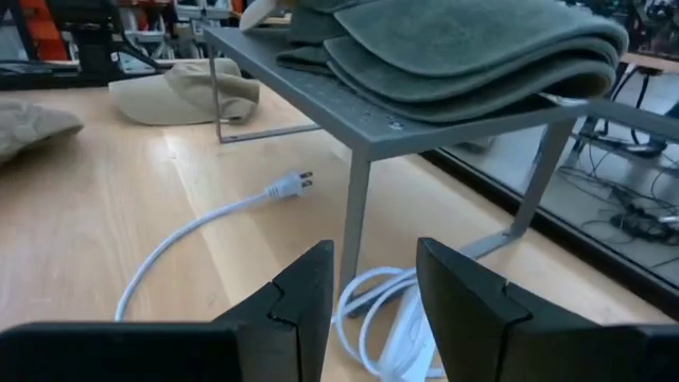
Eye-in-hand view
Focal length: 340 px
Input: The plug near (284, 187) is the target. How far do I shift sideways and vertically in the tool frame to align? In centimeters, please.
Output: left by 6.9 and down by 6.0
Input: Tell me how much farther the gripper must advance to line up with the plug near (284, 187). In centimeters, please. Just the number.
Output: 23.6
